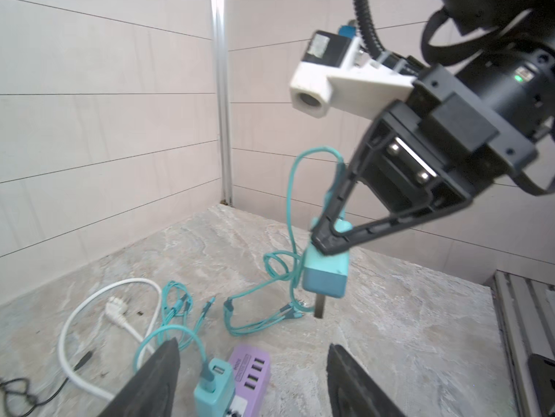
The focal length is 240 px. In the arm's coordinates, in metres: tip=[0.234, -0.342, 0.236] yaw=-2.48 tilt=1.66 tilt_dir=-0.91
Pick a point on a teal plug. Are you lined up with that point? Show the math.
Teal plug: at (324, 278)
Spot straight below the gripper: below the image
Error right in the image ≈ 0.048 m
Error up in the image ≈ 0.060 m
Image right, in the arm's axes = (cos(yaw), sin(yaw)) = (cos(-2.48), sin(-2.48)) = (-0.789, -0.614)
Image up, in the arm's axes = (-sin(yaw), cos(yaw)) = (0.614, -0.789)
Move = error right * image right + error up * image up = 0.048 * (-0.789, -0.614) + 0.060 * (0.614, -0.789) = (-0.001, -0.077) m
Target = tip + move = (0.234, -0.342) + (-0.001, -0.077) = (0.233, -0.419) m
Length of the move = sqrt((-0.001)^2 + (-0.077)^2) = 0.077 m
Lined up (within 0.02 m)? 0.077 >= 0.02, so no
